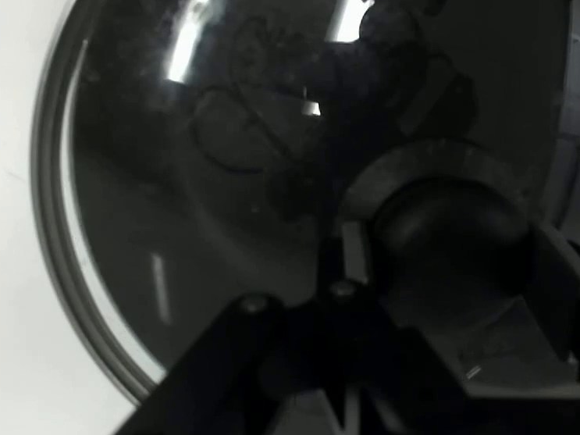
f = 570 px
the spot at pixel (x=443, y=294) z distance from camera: 0.158 m
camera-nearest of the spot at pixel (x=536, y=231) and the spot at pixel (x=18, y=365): the spot at pixel (x=536, y=231)
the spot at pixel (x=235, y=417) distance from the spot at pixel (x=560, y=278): 0.090 m
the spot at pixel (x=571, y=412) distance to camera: 0.091 m
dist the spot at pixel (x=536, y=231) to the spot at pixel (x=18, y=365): 0.313 m
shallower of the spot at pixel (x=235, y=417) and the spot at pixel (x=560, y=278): the spot at pixel (x=235, y=417)
